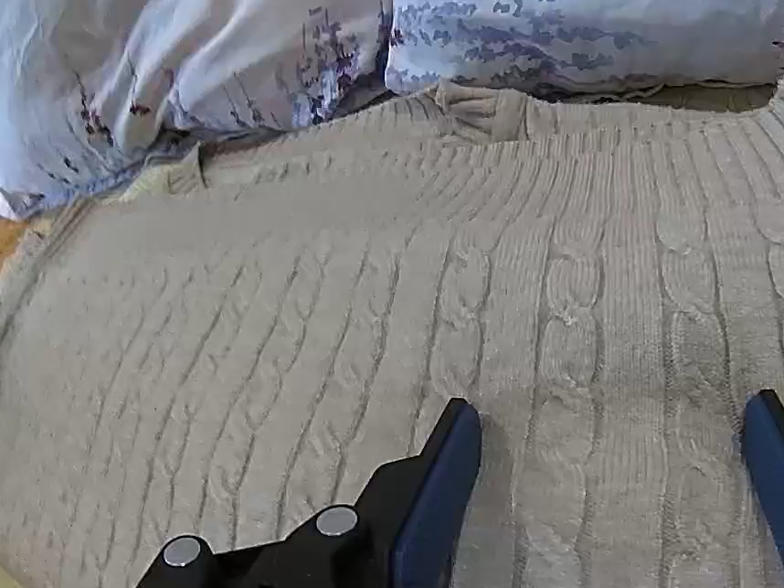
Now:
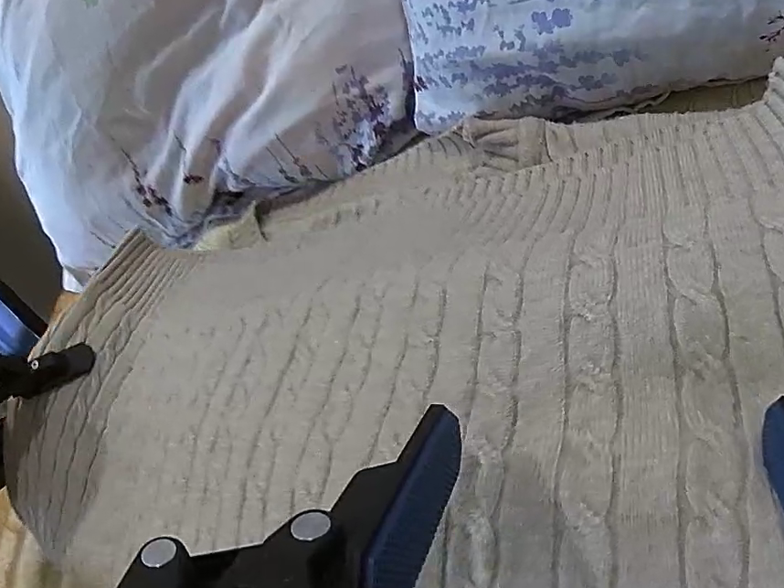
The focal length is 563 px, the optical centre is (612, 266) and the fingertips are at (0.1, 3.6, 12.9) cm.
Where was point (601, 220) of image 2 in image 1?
[584, 210]
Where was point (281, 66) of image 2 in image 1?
out of view
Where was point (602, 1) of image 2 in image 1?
out of view
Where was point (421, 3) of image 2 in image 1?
out of view
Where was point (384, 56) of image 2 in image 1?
[362, 4]
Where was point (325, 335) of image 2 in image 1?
[256, 298]
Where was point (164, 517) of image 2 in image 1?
[63, 484]
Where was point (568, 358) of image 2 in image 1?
[540, 366]
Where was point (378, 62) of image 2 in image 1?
[355, 9]
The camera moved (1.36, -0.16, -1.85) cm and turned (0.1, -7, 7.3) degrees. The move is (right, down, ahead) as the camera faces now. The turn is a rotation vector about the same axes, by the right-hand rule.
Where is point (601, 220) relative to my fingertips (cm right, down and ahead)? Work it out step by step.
In image 1: (584, 210)
Lens distortion: small
With the camera's turn undone = (584, 210) rotated by (-0.1, 7, -7.3) degrees = (646, 211)
Parallax in x = 646 − 601 = 45 px
Pixels from centre = 646 − 612 = 34 px
Depth = (focal length × move right − pixels from centre × move ahead) / parallax = (563 × 1.36 − 34 × (-1.85)) / 45 = (765.68 − (-62.9)) / 45 = 828.58 / 45 = 18.4 cm
Right of the camera = (x − centre x) × depth / focal length = (601 − 612) × 18.4 / 563 = -0.4 cm
Down from the camera = (y − centre y) × depth / focal length = (220 − 266) × 18.4 / 563 = -1.5 cm
From the fingertips = (right, down, depth) − fingertips = (-0.4, -1.5, 18.4) − (0.1, 3.6, 12.9) = (-0.5, -5.1, 5.5) cm
Between the fingers? no
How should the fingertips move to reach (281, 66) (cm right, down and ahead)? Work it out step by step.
In image 1: out of view, so can't triangulate
Depth ≈ 25.3 cm
Right of the camera ≈ -18.0 cm
Down from the camera ≈ -10.9 cm
From the fingertips = (right, down, depth) − fingertips = (-18.0, -10.9, 25.3) − (0.1, 3.6, 12.9) = (-18.1, -14.5, 12.4) cm
Between the fingers? no
